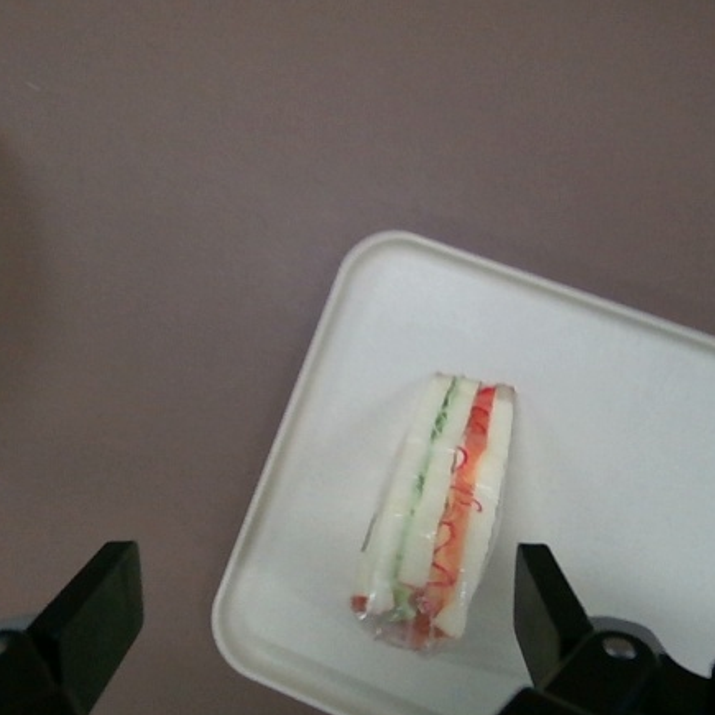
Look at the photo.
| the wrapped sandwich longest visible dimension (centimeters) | 13.9 |
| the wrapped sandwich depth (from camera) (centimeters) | 27.0 |
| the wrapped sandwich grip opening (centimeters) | 5.2 |
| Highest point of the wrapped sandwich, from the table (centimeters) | 9.6 |
